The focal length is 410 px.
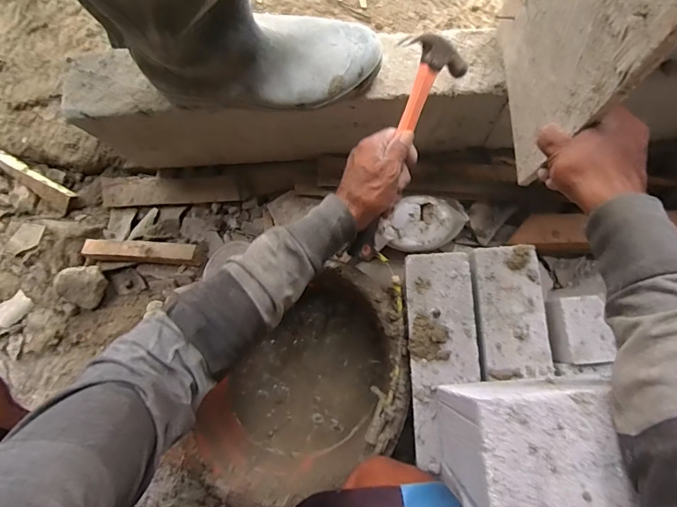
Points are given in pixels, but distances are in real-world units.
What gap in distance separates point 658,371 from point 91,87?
686mm

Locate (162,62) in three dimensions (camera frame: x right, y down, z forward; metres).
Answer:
(-0.182, -0.202, 0.443)

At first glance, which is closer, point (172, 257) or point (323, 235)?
point (323, 235)

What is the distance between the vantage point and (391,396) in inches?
18.81

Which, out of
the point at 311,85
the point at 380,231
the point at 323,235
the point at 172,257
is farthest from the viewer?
the point at 172,257

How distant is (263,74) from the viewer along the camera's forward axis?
0.475 m

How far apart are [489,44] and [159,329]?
1.673ft

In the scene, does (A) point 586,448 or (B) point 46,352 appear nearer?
(A) point 586,448

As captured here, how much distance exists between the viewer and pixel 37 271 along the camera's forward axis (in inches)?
30.82

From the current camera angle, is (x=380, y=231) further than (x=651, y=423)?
Yes

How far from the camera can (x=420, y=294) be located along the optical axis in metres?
0.476

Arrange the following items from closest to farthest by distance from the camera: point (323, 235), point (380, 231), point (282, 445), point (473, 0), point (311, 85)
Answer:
point (323, 235) < point (311, 85) < point (282, 445) < point (380, 231) < point (473, 0)

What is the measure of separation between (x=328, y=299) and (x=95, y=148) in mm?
520

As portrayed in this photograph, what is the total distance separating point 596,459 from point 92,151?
2.819 ft

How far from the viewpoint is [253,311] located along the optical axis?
0.407 meters

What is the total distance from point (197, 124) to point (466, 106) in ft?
1.254

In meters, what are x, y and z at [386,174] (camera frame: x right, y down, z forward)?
(0.052, -0.085, 0.426)

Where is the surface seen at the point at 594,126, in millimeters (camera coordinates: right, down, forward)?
(207, -103, 304)

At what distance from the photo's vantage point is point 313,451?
57.8 centimetres

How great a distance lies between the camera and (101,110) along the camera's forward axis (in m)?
0.576

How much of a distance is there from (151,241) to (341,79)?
18.48 inches

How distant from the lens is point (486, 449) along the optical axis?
10.22 inches

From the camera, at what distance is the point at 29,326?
2.505 ft
